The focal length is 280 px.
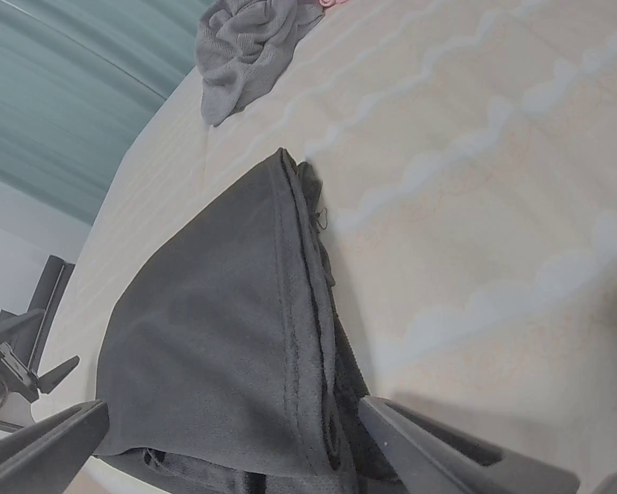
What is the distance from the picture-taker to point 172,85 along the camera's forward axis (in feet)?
4.477

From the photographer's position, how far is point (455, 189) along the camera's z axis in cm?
12.9

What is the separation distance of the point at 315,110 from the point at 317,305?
0.179 meters

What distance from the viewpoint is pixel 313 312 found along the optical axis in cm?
12.0

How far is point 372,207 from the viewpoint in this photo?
0.504 ft

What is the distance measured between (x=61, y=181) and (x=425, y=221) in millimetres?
2605

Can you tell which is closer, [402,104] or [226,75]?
[402,104]

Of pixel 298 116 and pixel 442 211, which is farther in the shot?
pixel 298 116

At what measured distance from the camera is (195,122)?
0.489 meters

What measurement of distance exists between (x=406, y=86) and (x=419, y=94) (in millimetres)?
15

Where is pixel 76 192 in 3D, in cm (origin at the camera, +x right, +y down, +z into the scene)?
(-190.9, -51.8, 177.5)

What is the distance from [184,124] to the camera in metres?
0.566

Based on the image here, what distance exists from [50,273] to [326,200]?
8.613ft

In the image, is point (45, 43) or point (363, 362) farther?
point (45, 43)

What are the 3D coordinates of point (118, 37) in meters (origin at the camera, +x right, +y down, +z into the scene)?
(-0.926, -1.182, 1.051)

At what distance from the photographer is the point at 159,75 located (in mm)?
1295

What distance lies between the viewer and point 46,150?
1400 mm

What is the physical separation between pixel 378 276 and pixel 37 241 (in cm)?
275.9

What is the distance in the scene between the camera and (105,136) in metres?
1.489

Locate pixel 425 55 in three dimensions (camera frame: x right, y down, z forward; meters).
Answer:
(0.091, -0.135, 0.179)

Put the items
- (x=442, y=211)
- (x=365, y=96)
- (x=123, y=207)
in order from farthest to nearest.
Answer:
(x=123, y=207) → (x=365, y=96) → (x=442, y=211)

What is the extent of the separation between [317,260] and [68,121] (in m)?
2.146

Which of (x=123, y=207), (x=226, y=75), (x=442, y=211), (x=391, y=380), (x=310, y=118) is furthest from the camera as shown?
(x=123, y=207)
